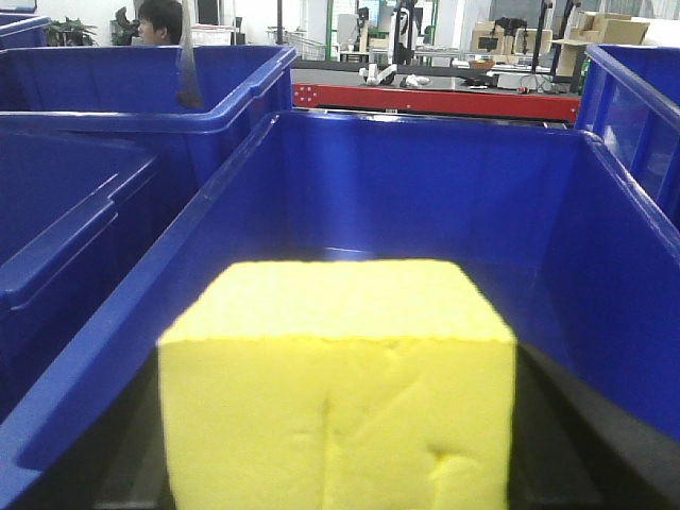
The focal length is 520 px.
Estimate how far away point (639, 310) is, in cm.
38.8
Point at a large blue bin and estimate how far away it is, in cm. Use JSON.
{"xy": [22, 31], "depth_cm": 96.6}
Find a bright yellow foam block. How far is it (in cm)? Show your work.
Position in the image: (326, 385)
Edges: (160, 385), (513, 385)
Apparent size = 513 - 160 = 353 px
Physical size ≈ 5.5 cm
Distance from the camera = focal length * physical size / apparent size = 520 * 5.5 / 353 = 8.1 cm
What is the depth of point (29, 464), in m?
0.212
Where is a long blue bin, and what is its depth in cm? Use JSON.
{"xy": [544, 218], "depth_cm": 59.1}
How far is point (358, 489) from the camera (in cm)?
8.2
